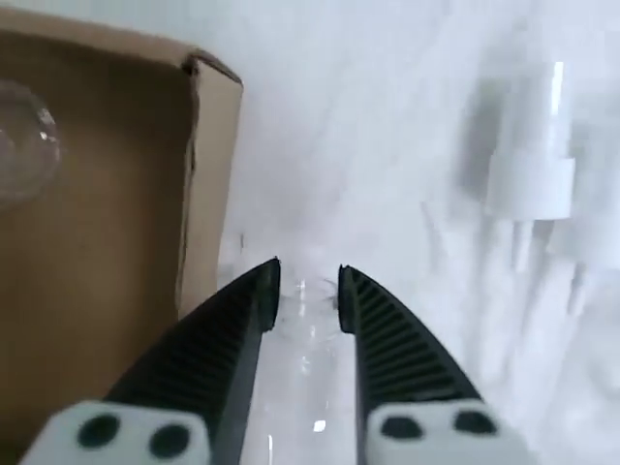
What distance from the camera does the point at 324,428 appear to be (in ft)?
0.537

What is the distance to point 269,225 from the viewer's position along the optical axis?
0.152 m

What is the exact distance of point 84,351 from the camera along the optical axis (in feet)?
0.535

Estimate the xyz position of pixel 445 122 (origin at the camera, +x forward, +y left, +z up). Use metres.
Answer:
(0.141, -0.045, 0.034)

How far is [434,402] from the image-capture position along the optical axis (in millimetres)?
83

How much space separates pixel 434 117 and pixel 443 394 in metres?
0.088

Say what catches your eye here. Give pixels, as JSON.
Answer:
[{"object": "clear bottle", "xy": [305, 301]}]

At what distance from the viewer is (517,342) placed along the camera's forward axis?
0.151 m

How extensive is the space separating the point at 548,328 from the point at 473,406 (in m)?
0.085

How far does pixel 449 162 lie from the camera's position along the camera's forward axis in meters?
0.143

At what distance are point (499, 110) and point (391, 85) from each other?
0.035 m

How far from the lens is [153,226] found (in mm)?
153

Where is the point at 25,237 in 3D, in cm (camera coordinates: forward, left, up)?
(15.6, 9.8, -0.4)

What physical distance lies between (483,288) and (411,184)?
0.042m

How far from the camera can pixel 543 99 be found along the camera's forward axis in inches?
5.10
